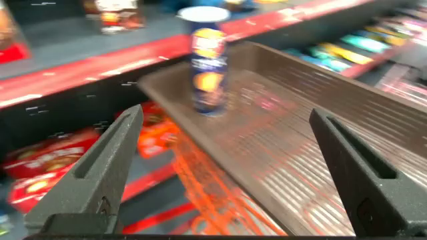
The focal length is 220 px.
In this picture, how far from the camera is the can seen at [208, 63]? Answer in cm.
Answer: 36.5 cm
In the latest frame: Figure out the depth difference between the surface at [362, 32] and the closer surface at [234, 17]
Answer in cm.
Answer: 68.2 cm
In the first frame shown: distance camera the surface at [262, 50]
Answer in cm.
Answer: 53.2 cm
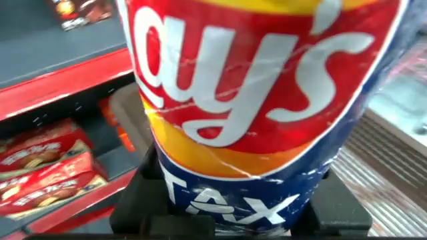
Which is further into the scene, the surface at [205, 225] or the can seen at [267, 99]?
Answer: the surface at [205, 225]
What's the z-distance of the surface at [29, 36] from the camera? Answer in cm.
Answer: 40.0 cm
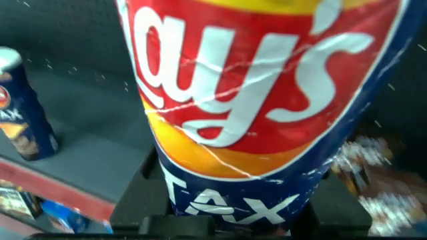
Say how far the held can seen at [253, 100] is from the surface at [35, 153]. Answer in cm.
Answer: 48.4 cm
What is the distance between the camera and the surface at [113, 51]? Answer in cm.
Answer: 52.8 cm
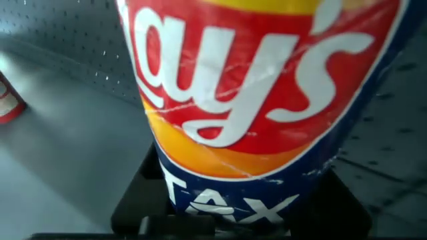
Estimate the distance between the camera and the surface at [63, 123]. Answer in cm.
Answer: 37.2 cm
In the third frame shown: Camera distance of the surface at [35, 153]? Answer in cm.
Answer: 39.6 cm
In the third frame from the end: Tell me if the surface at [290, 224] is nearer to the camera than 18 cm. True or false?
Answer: true
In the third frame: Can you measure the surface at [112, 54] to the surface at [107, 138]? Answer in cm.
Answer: 20.8 cm
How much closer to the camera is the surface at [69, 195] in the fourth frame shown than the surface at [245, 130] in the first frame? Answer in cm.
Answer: 14.8 cm
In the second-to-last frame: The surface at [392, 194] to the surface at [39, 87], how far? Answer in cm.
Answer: 78.2 cm
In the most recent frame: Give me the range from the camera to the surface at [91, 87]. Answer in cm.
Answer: 41.5 cm
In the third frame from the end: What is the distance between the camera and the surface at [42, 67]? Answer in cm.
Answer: 36.4 cm
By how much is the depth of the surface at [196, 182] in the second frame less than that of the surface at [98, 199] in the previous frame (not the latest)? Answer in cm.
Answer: 31.8 cm
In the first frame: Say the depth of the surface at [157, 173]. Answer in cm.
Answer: 63.5 cm
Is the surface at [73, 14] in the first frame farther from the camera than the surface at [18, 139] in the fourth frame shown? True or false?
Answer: true
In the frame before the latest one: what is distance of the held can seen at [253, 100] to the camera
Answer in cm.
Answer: 4.3 cm
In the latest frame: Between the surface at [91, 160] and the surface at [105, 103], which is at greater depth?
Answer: the surface at [105, 103]
